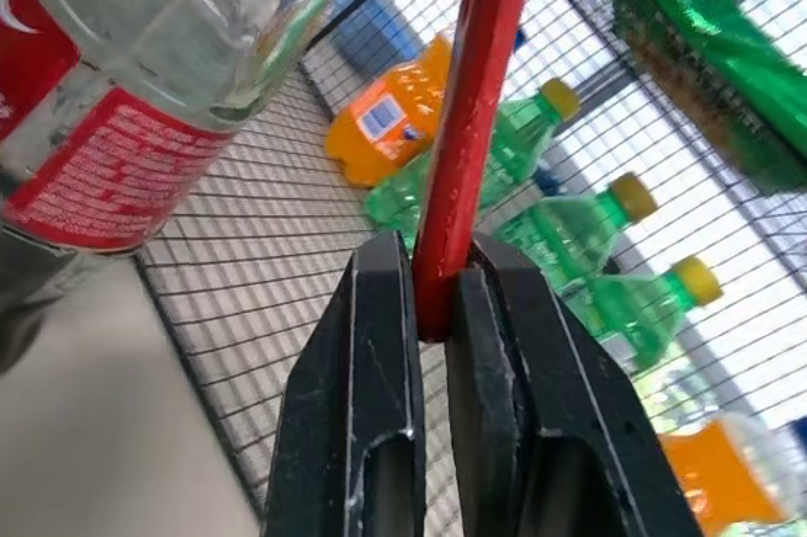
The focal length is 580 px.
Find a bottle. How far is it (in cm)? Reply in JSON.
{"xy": [568, 233], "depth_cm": 37.4}
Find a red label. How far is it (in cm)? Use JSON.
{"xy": [111, 185], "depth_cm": 11.2}
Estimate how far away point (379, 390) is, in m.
0.063
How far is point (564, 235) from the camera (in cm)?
37.4
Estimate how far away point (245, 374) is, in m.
0.234
